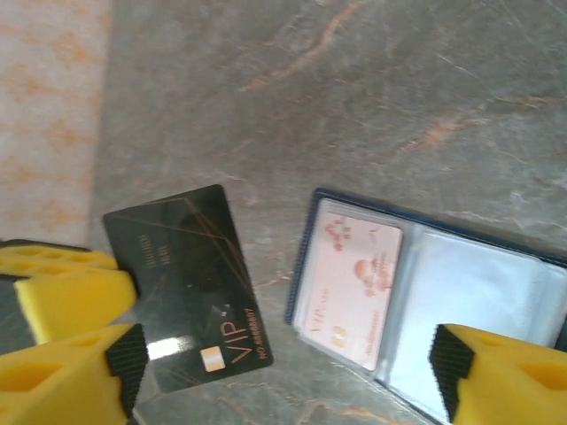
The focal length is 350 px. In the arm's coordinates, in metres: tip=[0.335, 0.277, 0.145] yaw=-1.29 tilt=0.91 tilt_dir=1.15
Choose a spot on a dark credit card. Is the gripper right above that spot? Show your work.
Dark credit card: at (186, 283)
Going straight down, the gripper lands at: (448, 292)
Offset right in the picture: about -0.069 m
Offset up in the picture: about 0.009 m
Picture right, in the arm's axes = (cos(yaw), sin(yaw)) = (cos(-1.29), sin(-1.29)) = (0.277, -0.961)
Picture up, in the arm's axes = (-sin(yaw), cos(yaw)) = (0.961, 0.277)
Move = offset right * picture right + offset up * picture up = -0.069 * (0.277, -0.961) + 0.009 * (0.961, 0.277) = (-0.010, 0.069) m
New position = tip + move = (0.335, 0.277) + (-0.010, 0.069) = (0.325, 0.346) m
Distance to move = sqrt((-0.010)^2 + 0.069^2) = 0.070 m
Lined up (within 0.02 m)? 0.070 >= 0.02, so no
